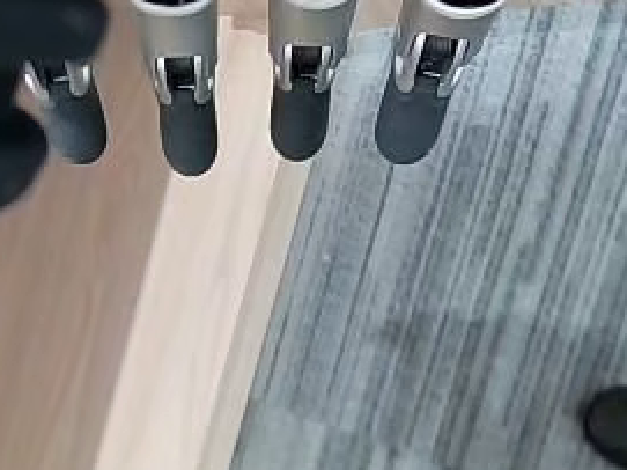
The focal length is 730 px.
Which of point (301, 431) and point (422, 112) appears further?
point (301, 431)

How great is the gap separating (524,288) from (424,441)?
0.151 meters

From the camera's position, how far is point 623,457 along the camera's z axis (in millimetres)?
589

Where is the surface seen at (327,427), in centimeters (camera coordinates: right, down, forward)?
(1.3, 17.7, 67.3)

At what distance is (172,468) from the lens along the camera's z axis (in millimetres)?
644

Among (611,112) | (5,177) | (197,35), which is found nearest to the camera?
(5,177)

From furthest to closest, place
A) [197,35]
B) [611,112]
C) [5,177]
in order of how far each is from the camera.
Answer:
[611,112] > [197,35] > [5,177]

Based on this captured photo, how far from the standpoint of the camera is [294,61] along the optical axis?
0.162m

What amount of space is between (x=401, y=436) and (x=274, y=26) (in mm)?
546

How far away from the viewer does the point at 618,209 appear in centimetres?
63.3

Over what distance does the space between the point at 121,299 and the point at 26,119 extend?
2.172 feet

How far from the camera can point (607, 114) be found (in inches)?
25.61

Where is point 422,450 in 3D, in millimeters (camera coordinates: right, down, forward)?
(92, 186, 643)

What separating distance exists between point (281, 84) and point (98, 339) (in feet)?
1.893

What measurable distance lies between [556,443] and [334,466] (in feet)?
0.593

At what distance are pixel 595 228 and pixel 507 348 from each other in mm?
114

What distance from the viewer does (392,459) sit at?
0.649 metres

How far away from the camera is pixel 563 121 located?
0.661 m

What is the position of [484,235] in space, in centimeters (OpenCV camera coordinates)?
(14.0, 0.3, 66.3)

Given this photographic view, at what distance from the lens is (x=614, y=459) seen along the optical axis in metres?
0.594

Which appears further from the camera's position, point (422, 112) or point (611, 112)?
point (611, 112)

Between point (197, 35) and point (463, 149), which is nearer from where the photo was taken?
point (197, 35)

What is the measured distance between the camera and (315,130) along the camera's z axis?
0.184 meters
